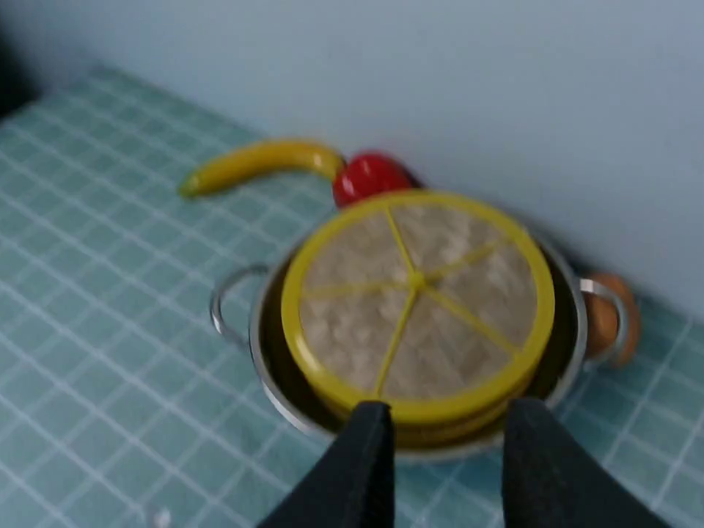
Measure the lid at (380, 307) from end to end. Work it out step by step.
True span ≈ 20.7 cm
Opposite edges: (281, 307), (554, 307)
Apparent span = 554 - 281 = 273 px
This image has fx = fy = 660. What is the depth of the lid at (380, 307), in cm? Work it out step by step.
Distance = focal length * true span / apparent span = 660 * 20.7 / 273 = 50.0 cm
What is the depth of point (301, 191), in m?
0.69
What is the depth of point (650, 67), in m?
0.47
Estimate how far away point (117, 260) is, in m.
0.64
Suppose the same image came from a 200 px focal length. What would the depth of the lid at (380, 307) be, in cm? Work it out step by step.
Distance = focal length * true span / apparent span = 200 * 20.7 / 273 = 15.2 cm
